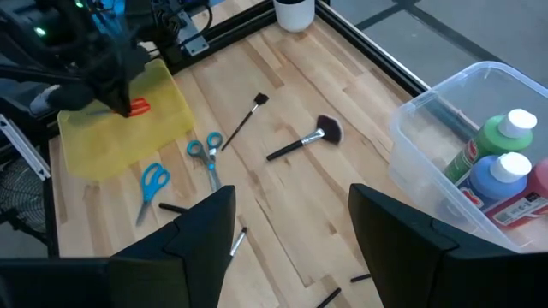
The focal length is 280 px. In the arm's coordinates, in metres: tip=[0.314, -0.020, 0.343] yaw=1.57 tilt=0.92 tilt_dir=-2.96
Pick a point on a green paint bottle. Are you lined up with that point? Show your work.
Green paint bottle: pixel (503, 137)
Going straight down, the gripper lands at: (334, 286)
Offset right in the image ≈ 0.218 m
Offset up in the image ≈ 0.142 m
Image right, in the arm's axes = (cos(yaw), sin(yaw)) = (cos(1.57), sin(1.57)) = (0.001, 1.000)
Image up, in the arm's axes = (-sin(yaw), cos(yaw)) = (-1.000, 0.001)
Move = offset right · image right + offset up · image up = 0.218 · (0.001, 1.000) + 0.142 · (-1.000, 0.001) = (-0.142, 0.218) m
Target = tip + move = (0.314, -0.020) + (-0.142, 0.218) = (0.172, 0.198) m
Length of the move = √((-0.142)² + 0.218²) = 0.260 m
Lined up (within 0.02 m)? 0.260 ≥ 0.02, so no
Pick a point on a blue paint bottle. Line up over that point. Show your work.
Blue paint bottle: pixel (495, 180)
Going straight down, the gripper lands at: (334, 286)
Offset right in the image ≈ 0.189 m
Offset up in the image ≈ 0.087 m
Image right, in the arm's axes = (cos(yaw), sin(yaw)) = (cos(1.57), sin(1.57)) = (0.001, 1.000)
Image up, in the arm's axes = (-sin(yaw), cos(yaw)) = (-1.000, 0.001)
Move = offset right · image right + offset up · image up = 0.189 · (0.001, 1.000) + 0.087 · (-1.000, 0.001) = (-0.087, 0.189) m
Target = tip + move = (0.314, -0.020) + (-0.087, 0.189) = (0.227, 0.169) m
Length of the move = √((-0.087)² + 0.189²) = 0.208 m
Lined up already (within 0.02 m)? 0.208 ≥ 0.02, so no
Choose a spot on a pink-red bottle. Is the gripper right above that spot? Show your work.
Pink-red bottle: pixel (524, 208)
Going straight down, the gripper lands at: (334, 286)
Offset right in the image ≈ 0.241 m
Offset up in the image ≈ 0.074 m
Image right, in the arm's axes = (cos(yaw), sin(yaw)) = (cos(1.57), sin(1.57)) = (0.001, 1.000)
Image up, in the arm's axes = (-sin(yaw), cos(yaw)) = (-1.000, 0.001)
Move = offset right · image right + offset up · image up = 0.241 · (0.001, 1.000) + 0.074 · (-1.000, 0.001) = (-0.074, 0.241) m
Target = tip + move = (0.314, -0.020) + (-0.074, 0.241) = (0.240, 0.221) m
Length of the move = √((-0.074)² + 0.241²) = 0.252 m
Lined up (within 0.02 m)? 0.252 ≥ 0.02, so no
